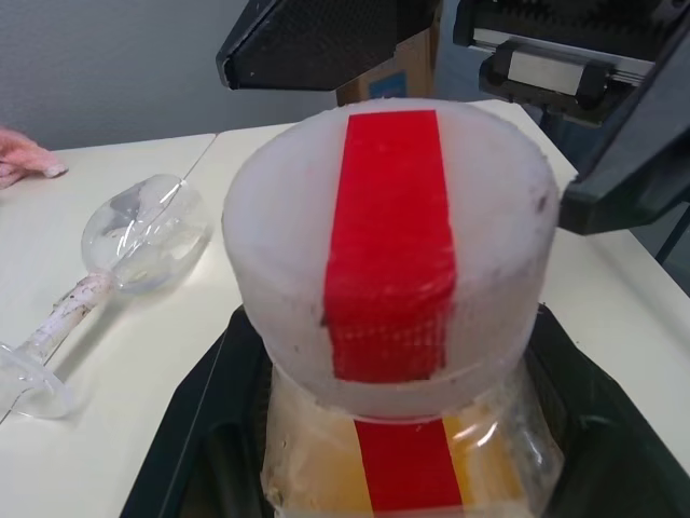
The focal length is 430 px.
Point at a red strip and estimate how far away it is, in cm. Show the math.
Location: (405, 458)
Edges: (365, 467), (450, 461)
Size in the image = √((450 − 365)² + (467 − 461)²) = 85 px
Physical size ≈ 1.2 cm
Distance from the camera = focal length × physical size ÷ size in the image = 430 × 1.2 ÷ 85 = 6.1 cm
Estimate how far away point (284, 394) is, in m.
0.07
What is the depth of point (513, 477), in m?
0.06
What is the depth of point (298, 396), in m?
0.07
